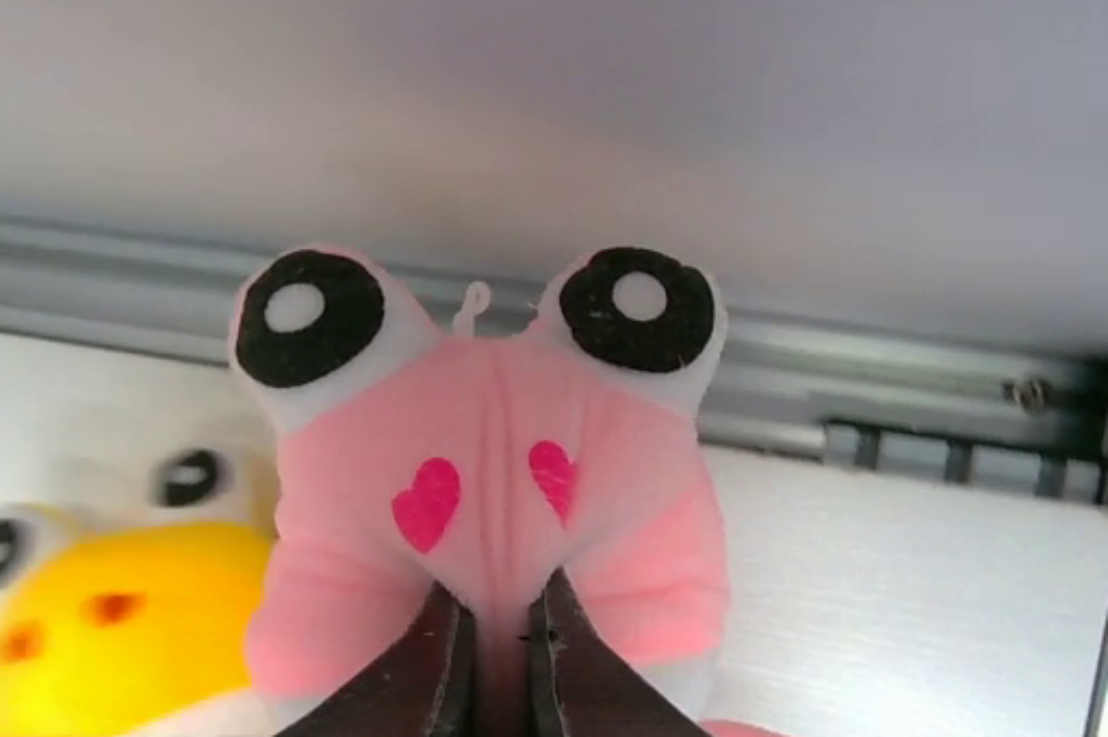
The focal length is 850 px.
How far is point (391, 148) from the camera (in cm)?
20.4
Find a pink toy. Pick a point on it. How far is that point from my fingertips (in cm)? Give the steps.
Where the fingertips would meet: pixel (507, 580), depth ~ 14.9 cm
Pink toy: pixel (469, 462), depth ~ 13.6 cm
Ahead = object depth - fingertip depth = 13.6 - 14.9 = -1.3 cm
Right of the fingertips ~ -0.6 cm
Down from the fingertips ~ -2.0 cm
Straight-line distance = sqrt(ahead**2 + right**2 + down**2) = sqrt((-1.3)**2 + (-0.6)**2 + (-2.0)**2) = 2.5 cm
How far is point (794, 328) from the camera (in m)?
0.292
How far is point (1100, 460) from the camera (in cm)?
26.9
